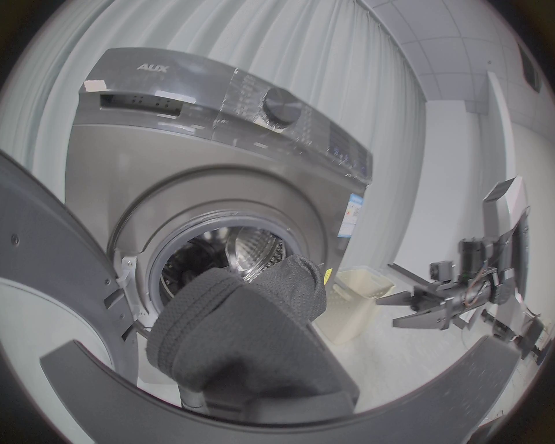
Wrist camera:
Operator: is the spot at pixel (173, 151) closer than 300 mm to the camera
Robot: yes
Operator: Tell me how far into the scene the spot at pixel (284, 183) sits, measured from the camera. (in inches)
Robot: 9.5 in
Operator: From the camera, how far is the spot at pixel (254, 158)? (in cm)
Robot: 20.0 cm
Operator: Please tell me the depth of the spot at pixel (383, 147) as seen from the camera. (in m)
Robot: 0.999 m
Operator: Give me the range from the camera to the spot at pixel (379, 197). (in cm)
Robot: 117.0 cm
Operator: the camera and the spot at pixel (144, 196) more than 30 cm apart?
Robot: no
